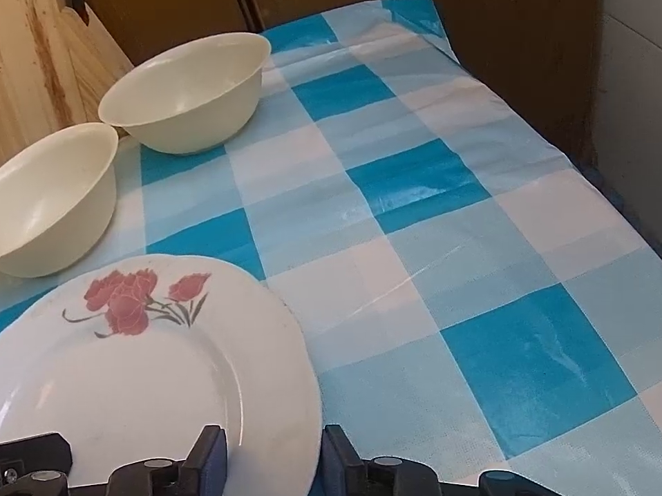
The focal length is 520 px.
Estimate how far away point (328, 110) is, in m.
0.299
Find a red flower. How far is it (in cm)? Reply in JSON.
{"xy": [191, 286], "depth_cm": 21.3}
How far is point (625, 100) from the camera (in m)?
0.449
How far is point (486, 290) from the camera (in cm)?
19.1
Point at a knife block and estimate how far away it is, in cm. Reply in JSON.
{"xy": [14, 64], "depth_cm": 29.3}
